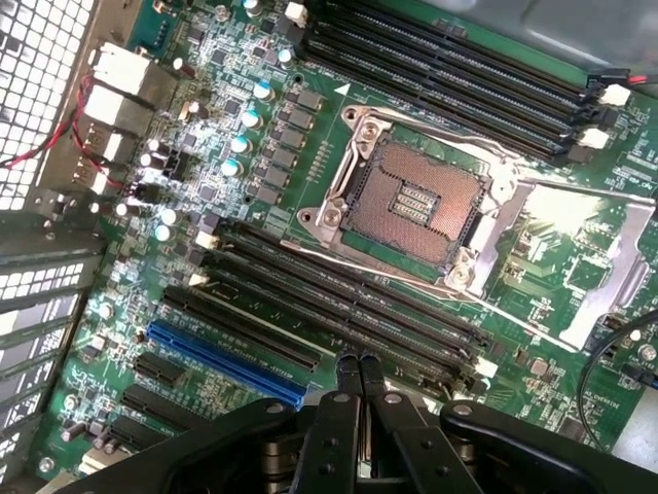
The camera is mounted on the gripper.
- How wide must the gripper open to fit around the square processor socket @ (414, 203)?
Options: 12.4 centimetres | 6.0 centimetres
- 6.0 centimetres
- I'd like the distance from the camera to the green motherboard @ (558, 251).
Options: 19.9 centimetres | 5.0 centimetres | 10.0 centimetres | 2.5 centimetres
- 19.9 centimetres
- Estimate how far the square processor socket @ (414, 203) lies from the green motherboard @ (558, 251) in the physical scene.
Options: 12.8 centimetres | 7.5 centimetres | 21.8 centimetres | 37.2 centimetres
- 7.5 centimetres
